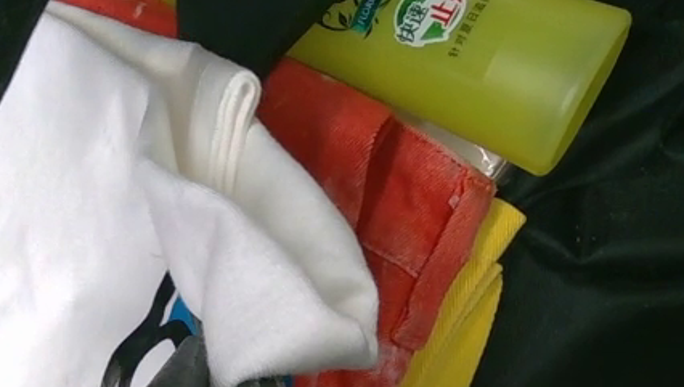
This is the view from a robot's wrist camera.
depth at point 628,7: 23.7 centimeters.
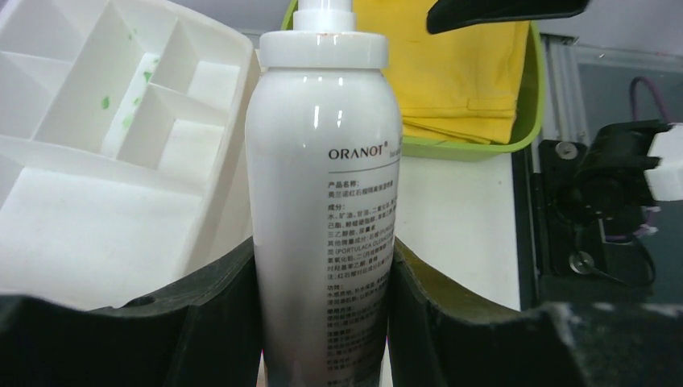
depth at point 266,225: 9.6 centimeters.
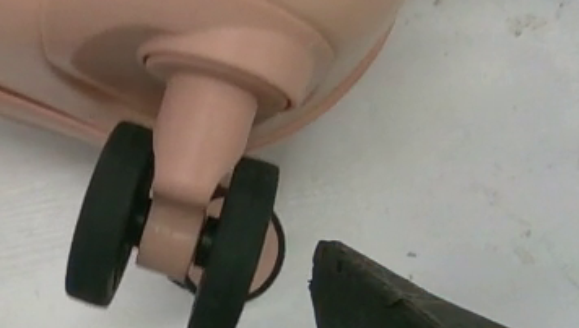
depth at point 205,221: 18.0 centimeters.
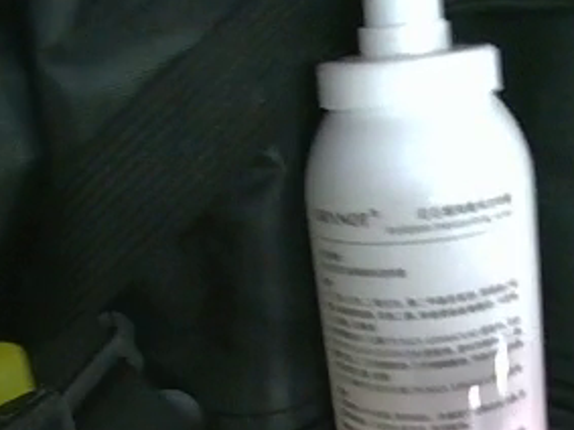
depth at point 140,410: 18.5 centimeters.
